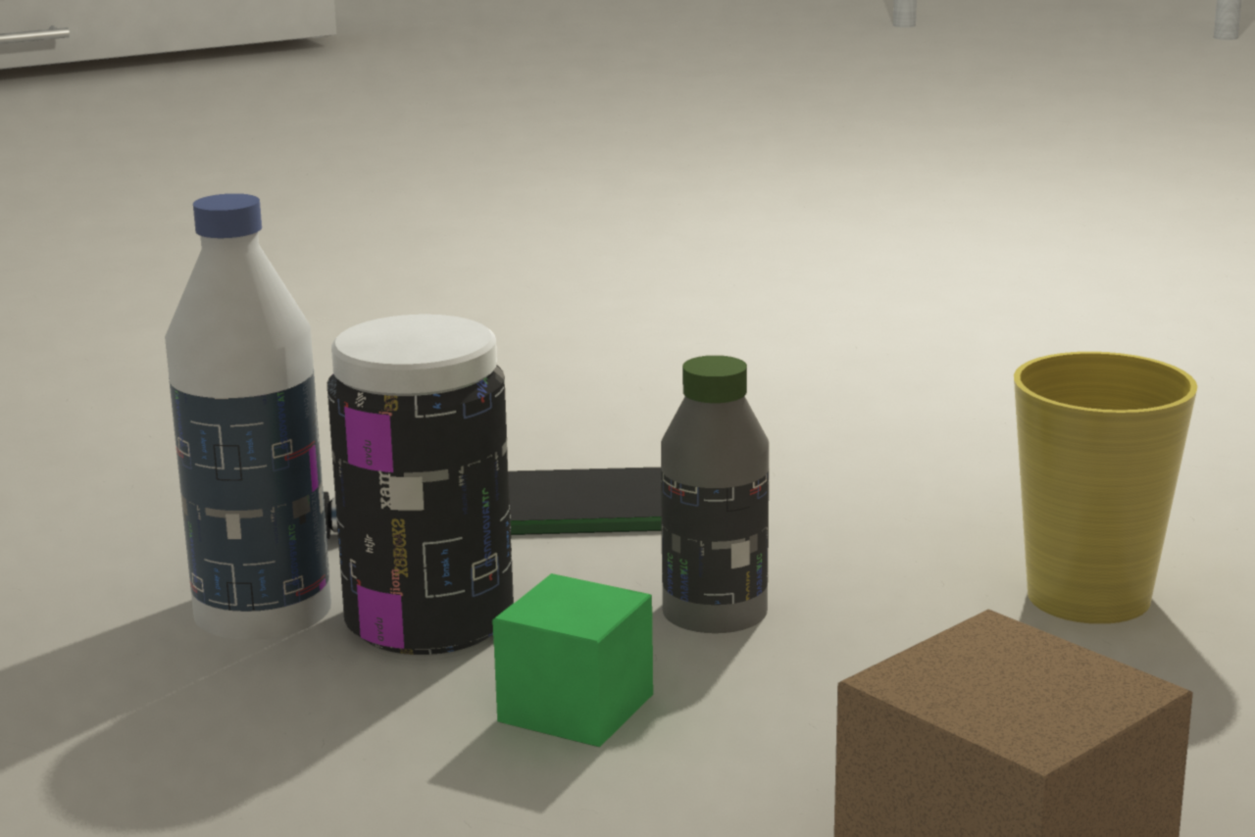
<question>how far is it the cube at (574, 659) to the bottle at (715, 503)
Measure in metres.</question>
<answer>0.122</answer>
<question>Judging from the image, how far is the spot at (928, 709) from the cup at (1098, 478) in metres?</question>
<answer>0.245</answer>
<question>depth of the cube at (574, 659)
Measure in metres.</question>
<answer>0.845</answer>
<question>Give me the depth of the bottle at (715, 503). Measure in metres.</question>
<answer>0.929</answer>
<question>Tell me the distance from the viewpoint to the cup at (1098, 478). Measure in metres.</question>
<answer>0.920</answer>
<question>what is distance of the spot at (1010, 264) to the camera
Measure in metres.</question>
<answer>1.512</answer>
